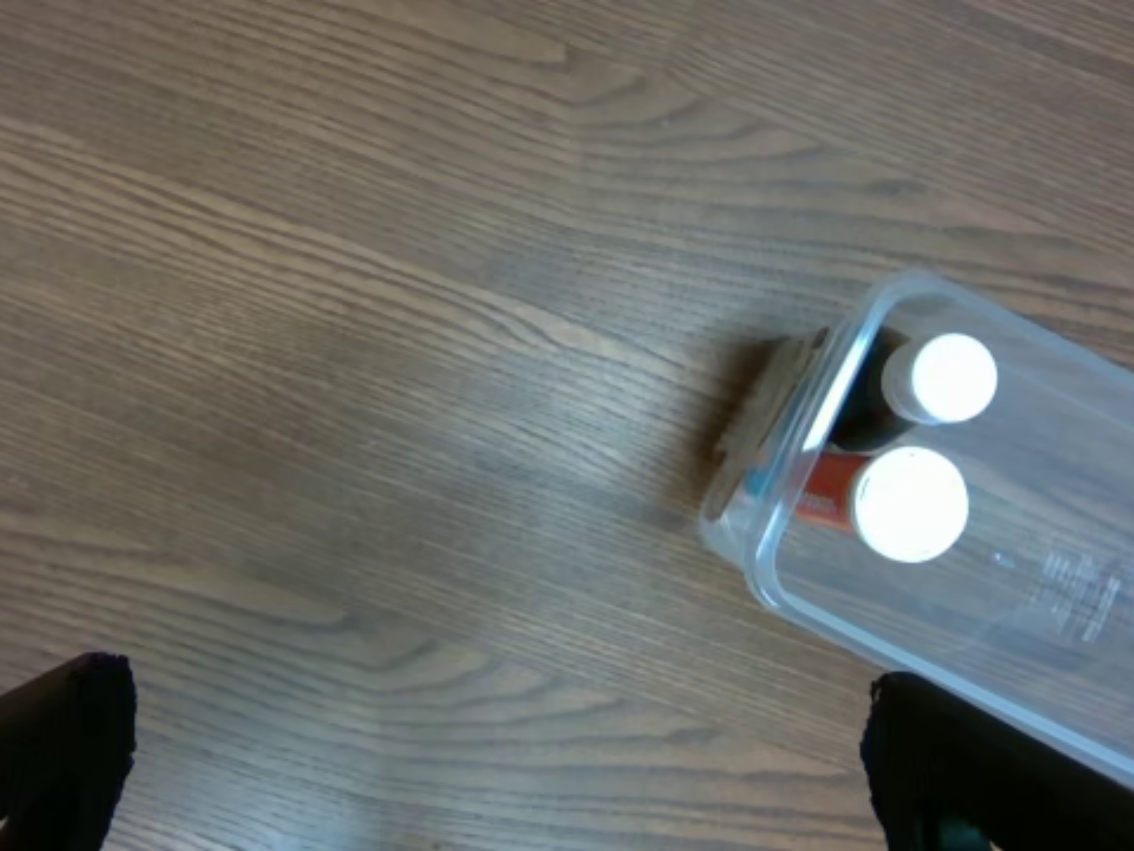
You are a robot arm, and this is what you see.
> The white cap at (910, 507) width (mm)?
35 millimetres wide.
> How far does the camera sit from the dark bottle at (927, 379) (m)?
Maybe 0.256 metres.
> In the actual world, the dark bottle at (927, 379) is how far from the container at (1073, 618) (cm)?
About 21.6 centimetres apart.
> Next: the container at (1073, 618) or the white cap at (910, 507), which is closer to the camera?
Going with the white cap.
